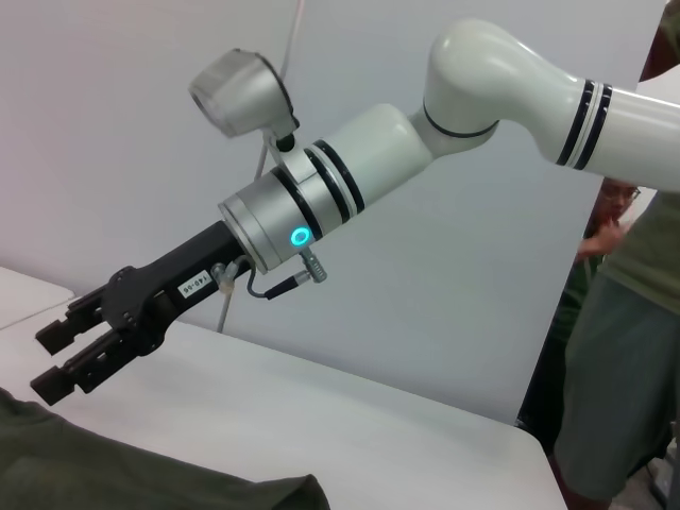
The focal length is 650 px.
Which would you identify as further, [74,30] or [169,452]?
[74,30]

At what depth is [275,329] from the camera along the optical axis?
32.16 inches

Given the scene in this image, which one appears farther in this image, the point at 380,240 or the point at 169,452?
the point at 380,240

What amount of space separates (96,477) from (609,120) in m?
0.432

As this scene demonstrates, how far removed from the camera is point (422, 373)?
808 mm

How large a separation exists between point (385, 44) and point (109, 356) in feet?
1.550

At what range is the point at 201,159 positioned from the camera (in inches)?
30.95

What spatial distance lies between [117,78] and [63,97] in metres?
0.073

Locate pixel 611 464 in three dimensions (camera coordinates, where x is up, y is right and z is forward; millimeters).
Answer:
(-330, 446, 1047)

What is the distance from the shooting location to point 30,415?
52.2cm

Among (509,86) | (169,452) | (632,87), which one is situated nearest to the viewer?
(509,86)

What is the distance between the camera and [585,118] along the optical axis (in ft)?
1.421

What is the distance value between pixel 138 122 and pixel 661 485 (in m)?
2.393

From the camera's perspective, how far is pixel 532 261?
771mm

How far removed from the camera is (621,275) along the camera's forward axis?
1008mm

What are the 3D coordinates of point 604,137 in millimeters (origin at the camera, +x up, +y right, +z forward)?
(81, 181, 436)

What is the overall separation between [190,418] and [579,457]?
754mm

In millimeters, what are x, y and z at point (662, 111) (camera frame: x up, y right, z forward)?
(98, 219, 434)

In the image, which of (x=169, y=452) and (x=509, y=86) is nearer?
(x=509, y=86)

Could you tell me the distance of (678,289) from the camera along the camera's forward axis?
919 mm

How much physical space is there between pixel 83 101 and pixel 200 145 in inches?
5.94

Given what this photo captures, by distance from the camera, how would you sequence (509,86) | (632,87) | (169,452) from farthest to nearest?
1. (632,87)
2. (169,452)
3. (509,86)

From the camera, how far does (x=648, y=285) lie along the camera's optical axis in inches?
38.01
